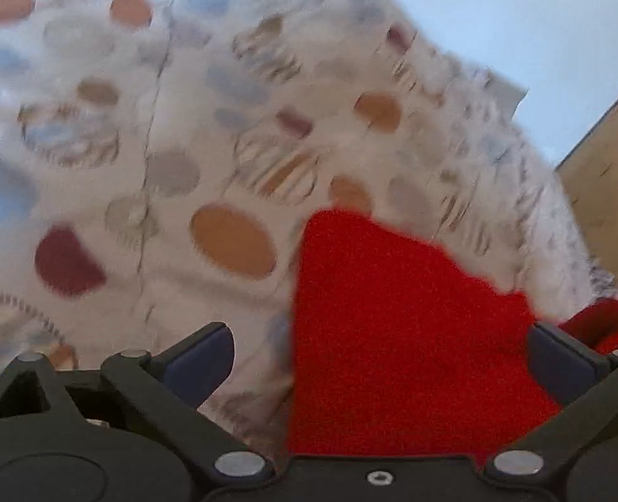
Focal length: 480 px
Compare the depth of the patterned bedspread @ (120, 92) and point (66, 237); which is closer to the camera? point (66, 237)
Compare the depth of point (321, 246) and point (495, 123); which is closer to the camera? point (321, 246)
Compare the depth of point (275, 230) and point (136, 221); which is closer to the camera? point (136, 221)
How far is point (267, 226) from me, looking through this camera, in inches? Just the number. 13
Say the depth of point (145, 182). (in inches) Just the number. 12
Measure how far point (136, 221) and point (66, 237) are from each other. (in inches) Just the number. 2
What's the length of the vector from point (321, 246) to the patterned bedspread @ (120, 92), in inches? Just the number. 8
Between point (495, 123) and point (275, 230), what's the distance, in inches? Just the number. 21
